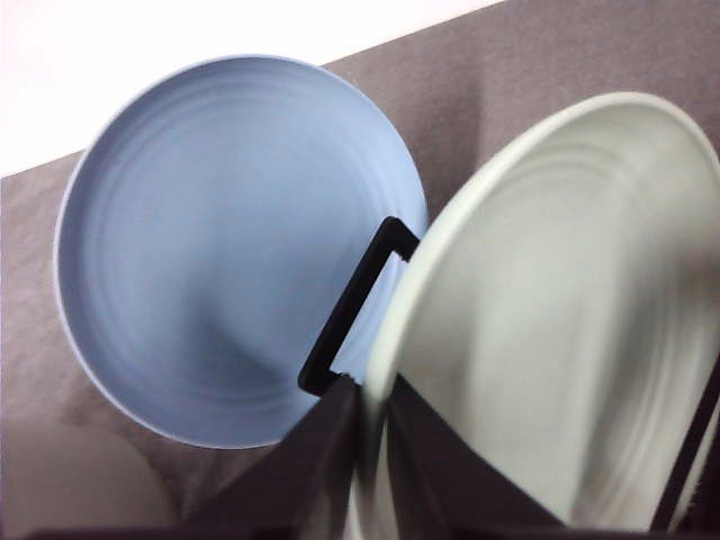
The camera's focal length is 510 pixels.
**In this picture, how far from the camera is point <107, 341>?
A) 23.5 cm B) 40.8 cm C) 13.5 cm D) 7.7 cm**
A

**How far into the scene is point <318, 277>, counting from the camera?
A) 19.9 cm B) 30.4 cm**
B

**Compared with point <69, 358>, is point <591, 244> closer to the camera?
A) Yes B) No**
A

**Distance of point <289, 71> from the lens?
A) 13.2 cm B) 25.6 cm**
B

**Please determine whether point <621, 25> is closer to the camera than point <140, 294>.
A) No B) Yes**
A

